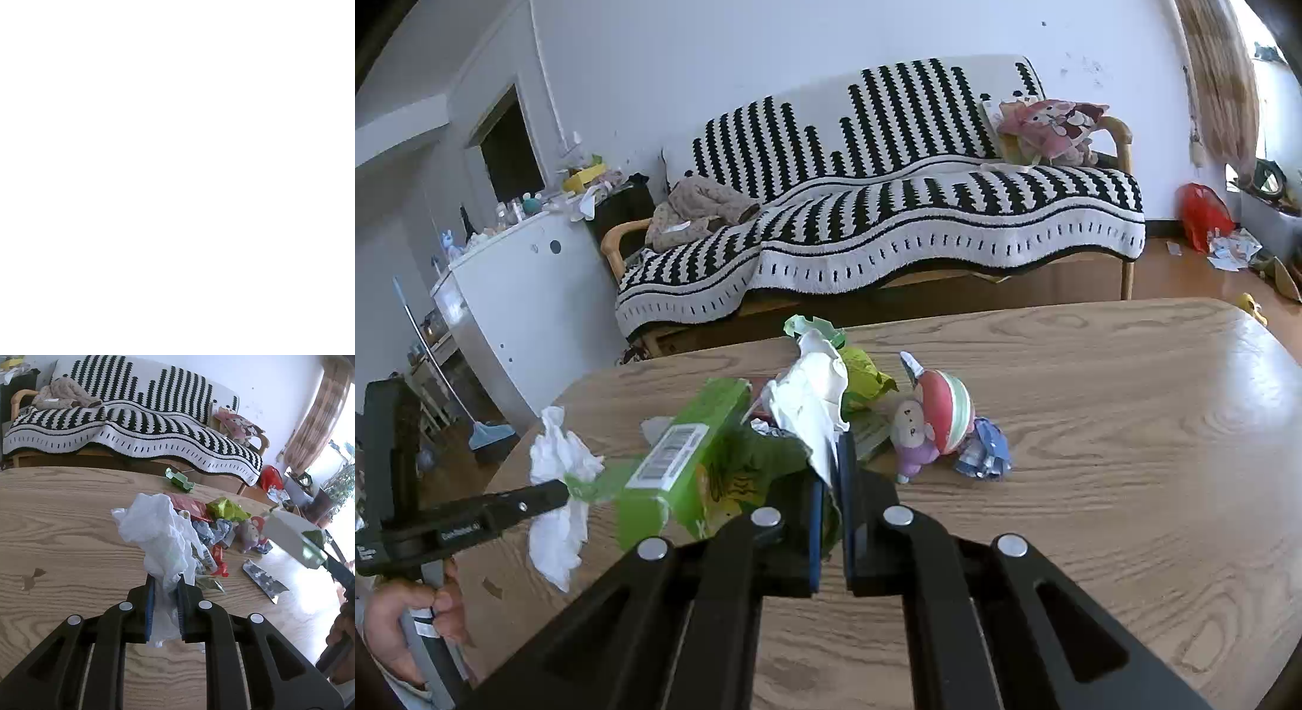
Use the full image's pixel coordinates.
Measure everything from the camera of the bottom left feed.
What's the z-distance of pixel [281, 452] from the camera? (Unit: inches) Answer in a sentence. The depth of pixel [281, 452] is 73.9 inches.
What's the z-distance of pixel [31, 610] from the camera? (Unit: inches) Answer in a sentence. The depth of pixel [31, 610] is 5.1 inches.
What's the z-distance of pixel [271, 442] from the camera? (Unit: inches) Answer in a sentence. The depth of pixel [271, 442] is 68.2 inches.
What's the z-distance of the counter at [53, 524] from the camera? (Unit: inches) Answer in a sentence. The depth of the counter at [53, 524] is 8.7 inches.
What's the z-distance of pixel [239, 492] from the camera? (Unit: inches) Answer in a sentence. The depth of pixel [239, 492] is 50.9 inches.
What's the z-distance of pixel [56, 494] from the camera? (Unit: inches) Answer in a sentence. The depth of pixel [56, 494] is 10.3 inches.
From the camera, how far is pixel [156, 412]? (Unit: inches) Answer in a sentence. Pixel [156, 412] has a depth from the camera of 39.7 inches.
